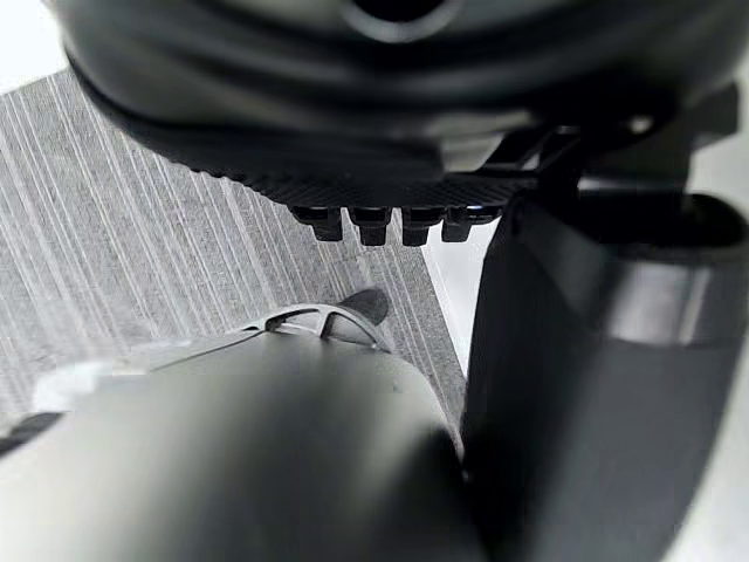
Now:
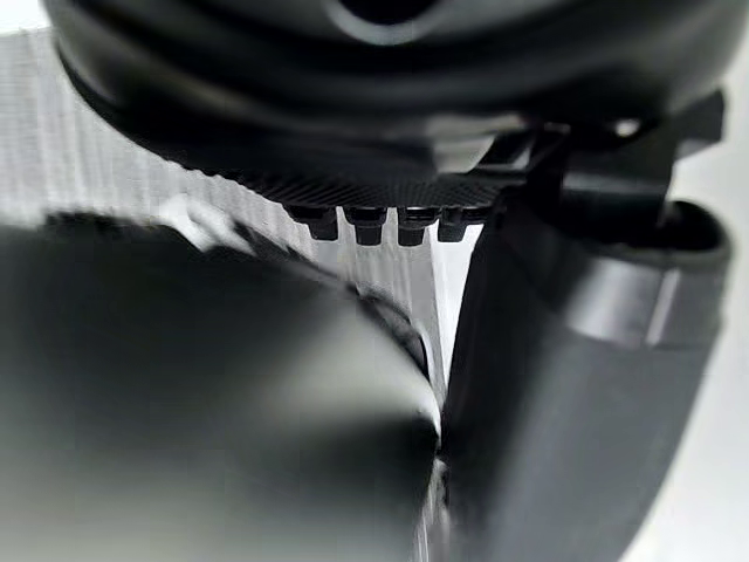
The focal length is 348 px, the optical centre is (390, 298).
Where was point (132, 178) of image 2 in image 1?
[87, 231]
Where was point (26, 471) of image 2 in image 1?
out of view
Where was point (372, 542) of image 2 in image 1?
out of view
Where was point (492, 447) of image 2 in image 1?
on the gripper
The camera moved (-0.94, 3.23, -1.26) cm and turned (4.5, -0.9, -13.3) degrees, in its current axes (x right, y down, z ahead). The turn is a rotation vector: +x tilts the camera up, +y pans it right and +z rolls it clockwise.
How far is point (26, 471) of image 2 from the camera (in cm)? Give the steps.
Same point in image 1: out of view, so can't triangulate
Estimated depth ≈ 4.4 cm
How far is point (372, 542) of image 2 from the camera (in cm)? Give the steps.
Same point in image 1: out of view, so can't triangulate
Estimated depth ≈ 6.4 cm
